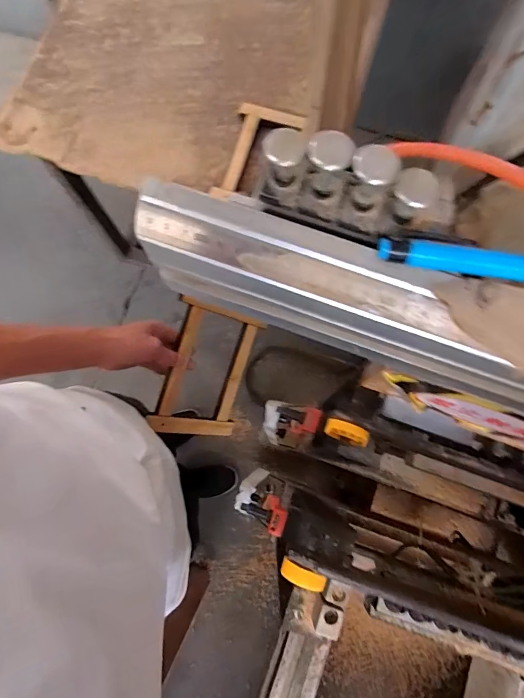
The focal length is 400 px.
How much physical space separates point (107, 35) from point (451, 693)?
2.185 m

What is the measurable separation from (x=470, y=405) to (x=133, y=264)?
1515mm

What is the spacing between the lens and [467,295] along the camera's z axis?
19.4 cm

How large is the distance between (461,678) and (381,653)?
0.284 m

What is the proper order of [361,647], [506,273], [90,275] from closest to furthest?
[506,273]
[361,647]
[90,275]

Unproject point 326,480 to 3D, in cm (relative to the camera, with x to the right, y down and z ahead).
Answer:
(20.1, 40.4, 119.9)

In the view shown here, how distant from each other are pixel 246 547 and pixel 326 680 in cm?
49.1

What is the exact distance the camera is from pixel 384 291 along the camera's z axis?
0.658 ft

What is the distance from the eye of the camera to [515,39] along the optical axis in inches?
23.62

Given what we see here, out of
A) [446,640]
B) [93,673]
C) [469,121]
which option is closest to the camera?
[93,673]

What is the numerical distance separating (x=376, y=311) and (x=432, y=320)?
0.028 metres

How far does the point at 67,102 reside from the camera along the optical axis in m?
0.973

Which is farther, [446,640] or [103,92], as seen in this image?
[103,92]

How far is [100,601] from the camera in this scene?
258 mm

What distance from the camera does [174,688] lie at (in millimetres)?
1270

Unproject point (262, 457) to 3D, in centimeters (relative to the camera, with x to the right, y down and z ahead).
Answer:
(0.2, 38.9, 139.9)

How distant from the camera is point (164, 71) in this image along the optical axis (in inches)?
39.14

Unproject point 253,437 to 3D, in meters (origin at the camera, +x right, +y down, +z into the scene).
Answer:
(-0.029, 0.326, 1.438)

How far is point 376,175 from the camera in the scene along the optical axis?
0.176 metres

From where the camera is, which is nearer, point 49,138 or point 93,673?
point 93,673

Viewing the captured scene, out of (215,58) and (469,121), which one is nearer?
(469,121)

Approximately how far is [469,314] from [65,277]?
193.6 centimetres

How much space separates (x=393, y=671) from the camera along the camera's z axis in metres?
1.293
